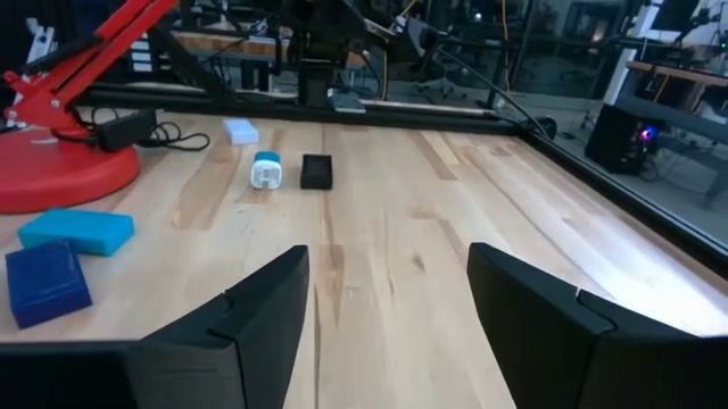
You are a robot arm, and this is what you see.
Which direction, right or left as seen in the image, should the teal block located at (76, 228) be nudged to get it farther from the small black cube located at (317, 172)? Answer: Left
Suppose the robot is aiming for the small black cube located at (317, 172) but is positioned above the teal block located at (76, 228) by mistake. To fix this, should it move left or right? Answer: Right
